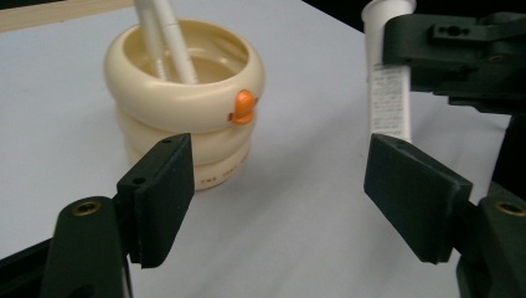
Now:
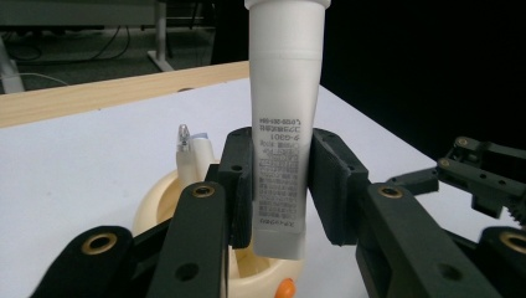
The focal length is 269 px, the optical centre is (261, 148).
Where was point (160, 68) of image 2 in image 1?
hidden
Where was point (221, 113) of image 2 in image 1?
hidden
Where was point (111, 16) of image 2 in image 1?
out of view
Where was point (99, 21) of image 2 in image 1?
out of view
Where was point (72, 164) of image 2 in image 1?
[44, 69]
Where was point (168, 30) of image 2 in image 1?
out of view
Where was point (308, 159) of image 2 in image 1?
moved
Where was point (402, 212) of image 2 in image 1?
on the gripper
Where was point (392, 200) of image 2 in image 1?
on the gripper
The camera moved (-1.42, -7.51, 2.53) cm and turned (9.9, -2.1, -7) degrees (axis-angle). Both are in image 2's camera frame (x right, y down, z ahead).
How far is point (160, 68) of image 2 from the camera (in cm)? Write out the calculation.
In image 1: hidden, so can't triangulate
Estimated depth ≈ 159.9 cm
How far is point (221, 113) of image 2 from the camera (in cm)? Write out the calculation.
In image 1: hidden, so can't triangulate
Estimated depth ≈ 39.6 cm
